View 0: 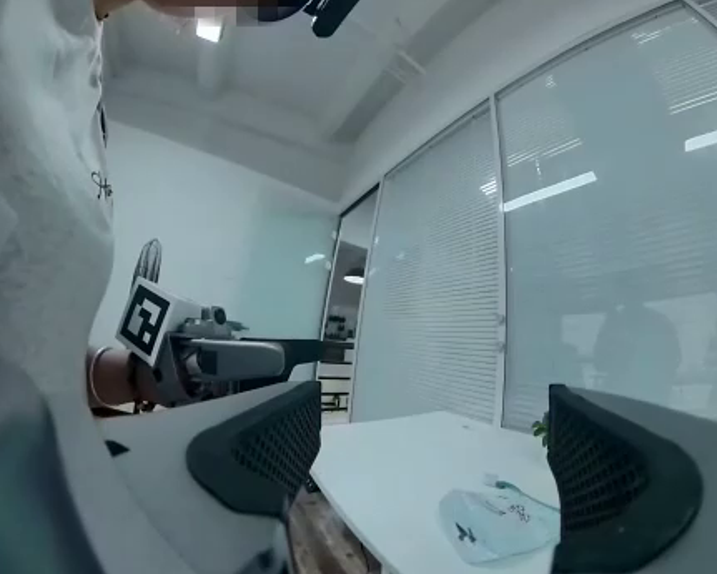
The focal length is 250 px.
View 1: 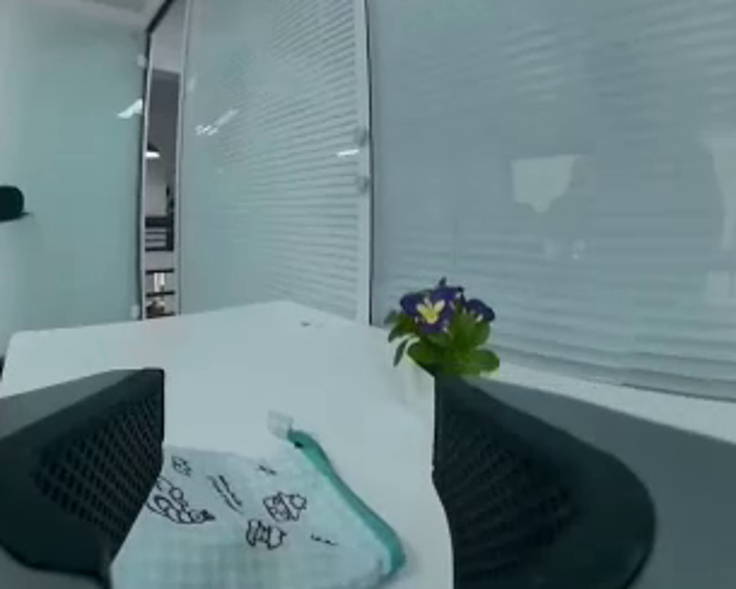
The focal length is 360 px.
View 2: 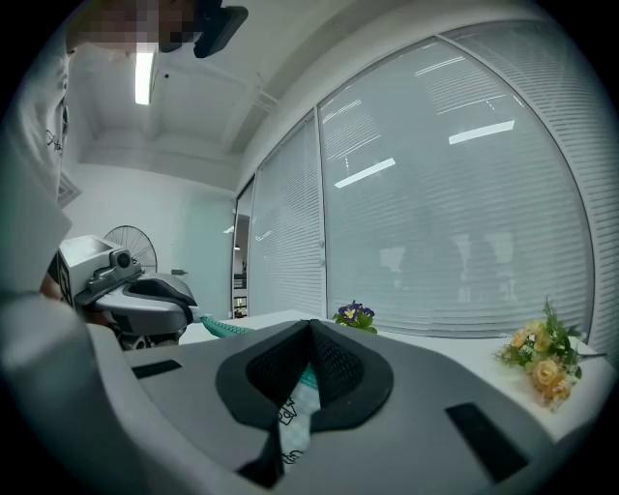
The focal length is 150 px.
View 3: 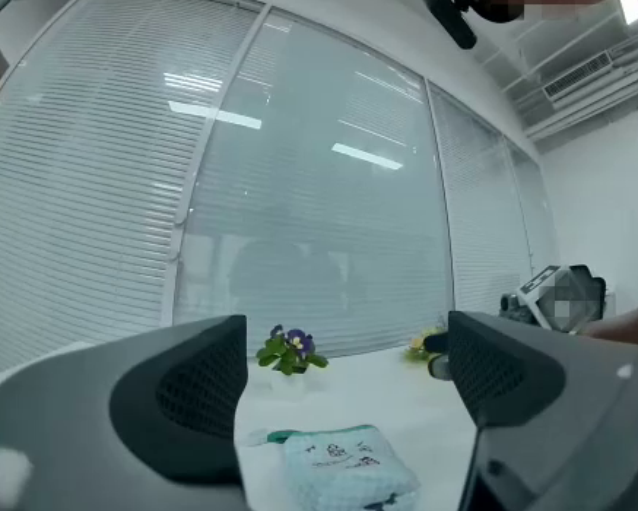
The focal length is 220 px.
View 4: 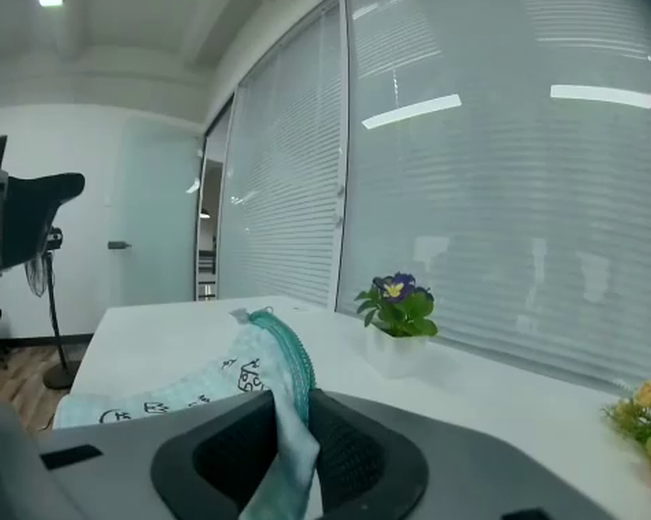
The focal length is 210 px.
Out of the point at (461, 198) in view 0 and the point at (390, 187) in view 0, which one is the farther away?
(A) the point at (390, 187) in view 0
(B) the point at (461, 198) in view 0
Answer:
(A) the point at (390, 187) in view 0
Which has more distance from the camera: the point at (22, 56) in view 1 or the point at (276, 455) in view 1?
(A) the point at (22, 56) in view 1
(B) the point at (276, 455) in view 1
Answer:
(A) the point at (22, 56) in view 1
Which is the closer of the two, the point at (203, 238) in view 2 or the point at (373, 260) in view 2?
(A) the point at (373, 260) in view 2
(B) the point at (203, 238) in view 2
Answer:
(A) the point at (373, 260) in view 2
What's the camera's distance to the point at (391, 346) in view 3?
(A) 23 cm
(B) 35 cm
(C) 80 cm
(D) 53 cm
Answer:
(C) 80 cm
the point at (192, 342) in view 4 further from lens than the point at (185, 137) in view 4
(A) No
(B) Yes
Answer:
(A) No
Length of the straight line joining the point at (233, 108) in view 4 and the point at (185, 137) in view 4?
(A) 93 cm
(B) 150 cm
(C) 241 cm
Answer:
(A) 93 cm
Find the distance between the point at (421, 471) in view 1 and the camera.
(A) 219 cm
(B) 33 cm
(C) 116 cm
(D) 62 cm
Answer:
(B) 33 cm
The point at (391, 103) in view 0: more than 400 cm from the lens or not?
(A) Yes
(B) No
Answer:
(B) No
